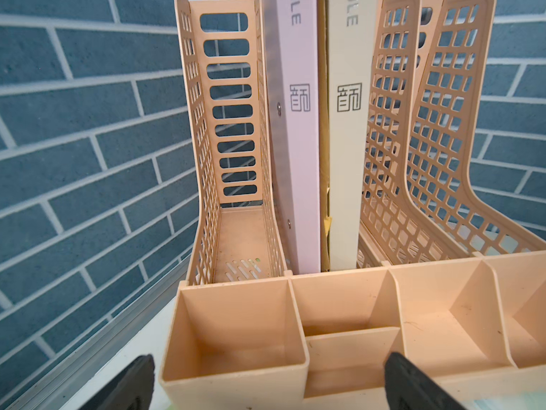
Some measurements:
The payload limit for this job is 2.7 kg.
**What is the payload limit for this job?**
The payload limit is 2.7 kg.

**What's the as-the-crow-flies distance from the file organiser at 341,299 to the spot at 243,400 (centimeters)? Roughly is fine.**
10

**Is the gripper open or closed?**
The gripper is open.

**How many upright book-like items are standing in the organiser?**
There are two upright book-like items.

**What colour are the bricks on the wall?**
Dark grey-blue

